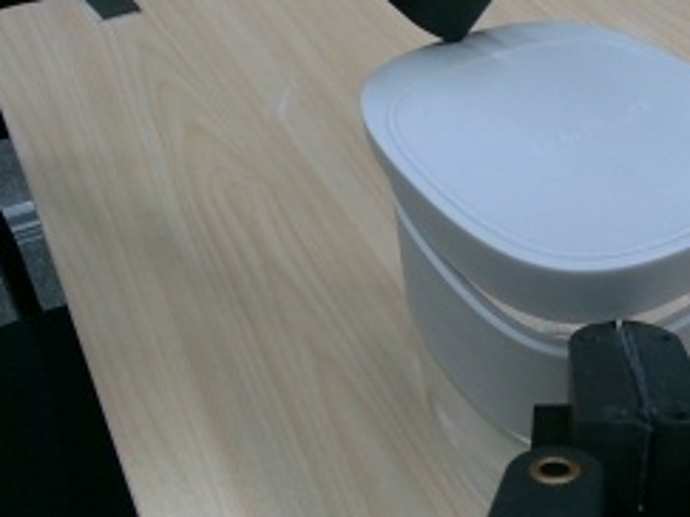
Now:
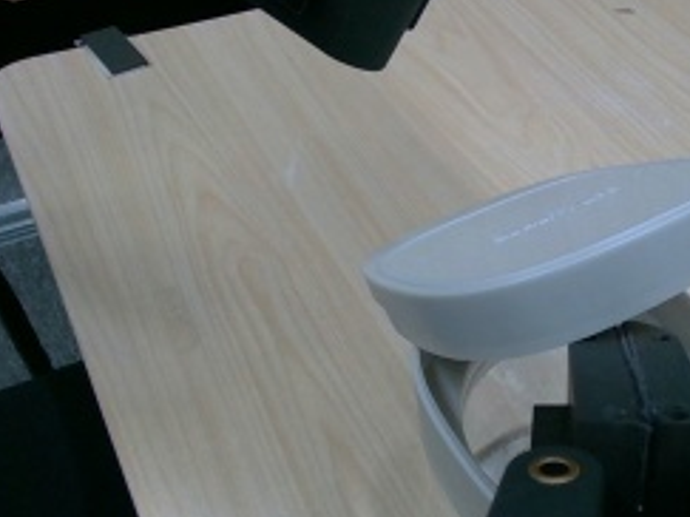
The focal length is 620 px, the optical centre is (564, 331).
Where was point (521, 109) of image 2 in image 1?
hidden
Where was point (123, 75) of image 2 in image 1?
[114, 19]
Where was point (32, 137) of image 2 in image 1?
[17, 74]
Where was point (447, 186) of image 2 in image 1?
hidden
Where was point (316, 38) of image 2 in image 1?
moved
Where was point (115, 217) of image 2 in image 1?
[99, 147]
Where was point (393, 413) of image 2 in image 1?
[385, 329]
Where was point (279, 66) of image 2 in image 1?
[274, 13]
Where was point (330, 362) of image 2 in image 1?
[320, 280]
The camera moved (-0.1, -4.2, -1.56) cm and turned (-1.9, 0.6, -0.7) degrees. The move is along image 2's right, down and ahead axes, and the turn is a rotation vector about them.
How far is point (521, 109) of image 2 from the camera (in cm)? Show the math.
In image 1: hidden, so can't triangulate
Depth by eye ~ 36.5 cm
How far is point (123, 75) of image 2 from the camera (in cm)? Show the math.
In image 1: (114, 19)
Lens distortion: small
Without the rotation = (114, 19) rotated by (1.9, -0.6, 0.7) degrees = (100, -15)
Disparity in y = -15 - 75 = -90 px
Pixels from centre = -15 - 331 = -346 px
Depth = (focal length * move down - pixels from centre * move ahead) / disparity = (620 * (-4.2) - (-346) * (-1.56)) / (-90) = (-2604 - 539.76) / (-90) = -3143.76 / (-90) = 34.9 cm
